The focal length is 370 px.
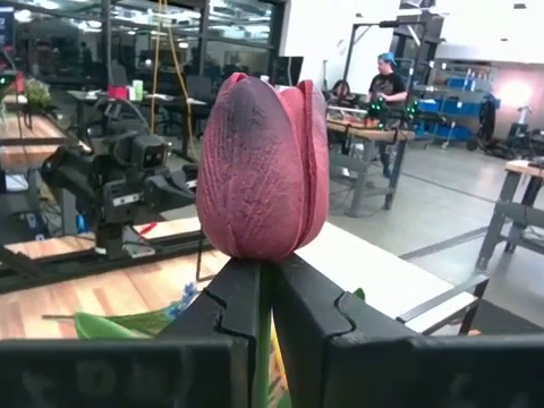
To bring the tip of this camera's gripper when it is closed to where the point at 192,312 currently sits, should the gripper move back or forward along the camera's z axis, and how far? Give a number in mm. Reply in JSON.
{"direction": "back", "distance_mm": 44}

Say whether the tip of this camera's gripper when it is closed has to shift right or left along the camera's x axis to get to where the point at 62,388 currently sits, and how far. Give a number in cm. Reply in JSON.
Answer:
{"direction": "left", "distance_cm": 2.0}

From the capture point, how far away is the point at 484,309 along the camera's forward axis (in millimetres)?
2434

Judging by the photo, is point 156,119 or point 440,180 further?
point 440,180

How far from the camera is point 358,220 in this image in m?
3.598

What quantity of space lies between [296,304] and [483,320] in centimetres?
267.4

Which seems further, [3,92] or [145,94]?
[145,94]

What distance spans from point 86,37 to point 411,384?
4978mm

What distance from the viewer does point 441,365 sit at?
3.6 cm

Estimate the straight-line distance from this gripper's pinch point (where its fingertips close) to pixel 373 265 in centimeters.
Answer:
50.0

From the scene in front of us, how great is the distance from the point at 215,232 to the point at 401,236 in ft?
11.396

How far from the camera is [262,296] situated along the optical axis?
9.1 cm

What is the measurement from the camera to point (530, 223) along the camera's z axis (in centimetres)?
280.0

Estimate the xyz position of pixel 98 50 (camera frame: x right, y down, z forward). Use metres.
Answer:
(-2.067, -1.826, 4.171)

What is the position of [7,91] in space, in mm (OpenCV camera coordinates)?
(-1065, -454, 1376)

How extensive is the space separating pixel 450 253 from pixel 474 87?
136.42 inches

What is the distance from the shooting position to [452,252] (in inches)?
126.32

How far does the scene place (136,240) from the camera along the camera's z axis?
2.522ft

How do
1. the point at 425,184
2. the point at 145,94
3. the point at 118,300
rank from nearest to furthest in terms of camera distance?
the point at 118,300
the point at 145,94
the point at 425,184

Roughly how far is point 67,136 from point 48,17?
10.118 feet

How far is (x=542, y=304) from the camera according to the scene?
2613 mm

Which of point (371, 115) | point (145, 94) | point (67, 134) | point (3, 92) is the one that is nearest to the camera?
point (3, 92)

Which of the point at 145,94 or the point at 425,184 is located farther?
the point at 425,184

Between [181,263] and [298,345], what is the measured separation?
73.2 centimetres

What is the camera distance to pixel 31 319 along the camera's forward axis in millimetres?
543

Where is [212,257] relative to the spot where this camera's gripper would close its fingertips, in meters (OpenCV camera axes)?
(-0.134, 0.102, 0.706)

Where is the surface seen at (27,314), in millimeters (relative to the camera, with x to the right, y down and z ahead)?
(-388, 176, 550)
